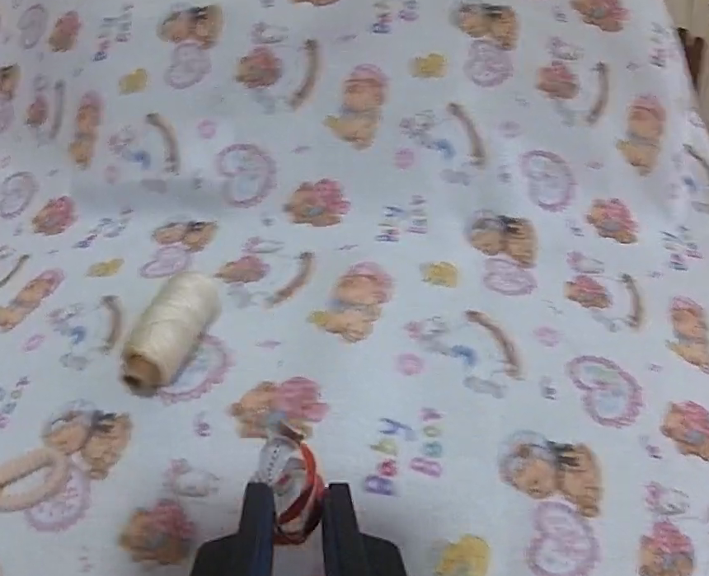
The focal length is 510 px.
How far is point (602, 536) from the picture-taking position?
0.443 feet

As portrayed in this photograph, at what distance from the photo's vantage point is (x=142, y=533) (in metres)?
0.133

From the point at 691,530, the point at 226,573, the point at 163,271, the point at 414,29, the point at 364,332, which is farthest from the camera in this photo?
the point at 414,29

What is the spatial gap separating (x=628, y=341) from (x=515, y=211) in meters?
0.091

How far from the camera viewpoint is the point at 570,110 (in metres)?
0.260

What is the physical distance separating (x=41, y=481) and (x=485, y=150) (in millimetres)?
262

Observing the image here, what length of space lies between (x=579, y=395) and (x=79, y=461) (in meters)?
0.189

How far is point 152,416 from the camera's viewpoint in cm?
16.8

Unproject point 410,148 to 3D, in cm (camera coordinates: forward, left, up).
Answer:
(26.7, -3.1, 7.6)

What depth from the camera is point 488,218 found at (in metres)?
0.258

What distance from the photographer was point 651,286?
23.3 cm

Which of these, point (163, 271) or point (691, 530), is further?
point (163, 271)

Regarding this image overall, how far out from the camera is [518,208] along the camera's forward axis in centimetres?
25.9

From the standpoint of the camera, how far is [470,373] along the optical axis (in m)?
0.188

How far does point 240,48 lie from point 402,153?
0.353 feet

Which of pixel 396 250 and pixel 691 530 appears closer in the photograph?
pixel 691 530

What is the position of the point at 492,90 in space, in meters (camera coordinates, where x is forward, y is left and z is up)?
(0.263, -0.079, 0.113)

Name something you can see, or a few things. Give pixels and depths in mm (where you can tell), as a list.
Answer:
- small red-and-white wrapper [293,475]
- table [466,224]: 258 mm
- beige pipe cleaner [16,475]: 143 mm
